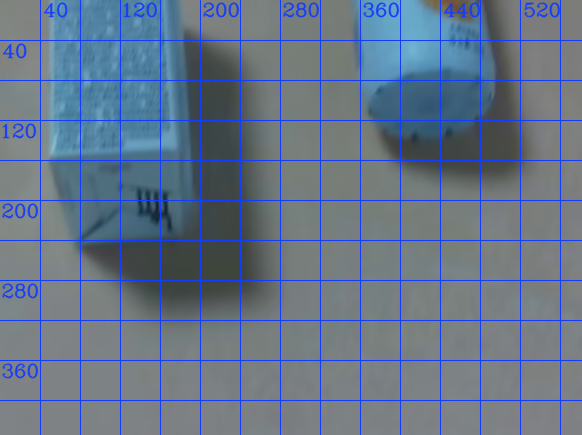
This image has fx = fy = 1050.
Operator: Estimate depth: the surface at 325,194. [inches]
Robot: 16.0 inches.
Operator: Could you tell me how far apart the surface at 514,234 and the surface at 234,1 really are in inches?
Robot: 6.1 inches.
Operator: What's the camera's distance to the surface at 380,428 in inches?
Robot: 14.3 inches.
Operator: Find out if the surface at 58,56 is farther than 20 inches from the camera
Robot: No.
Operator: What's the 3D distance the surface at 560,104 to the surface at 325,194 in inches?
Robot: 4.2 inches.
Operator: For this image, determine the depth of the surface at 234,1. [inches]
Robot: 17.8 inches.
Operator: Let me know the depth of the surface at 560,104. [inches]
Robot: 17.1 inches.
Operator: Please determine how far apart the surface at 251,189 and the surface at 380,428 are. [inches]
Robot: 4.1 inches.
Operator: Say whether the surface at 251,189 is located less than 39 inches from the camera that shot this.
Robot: Yes.
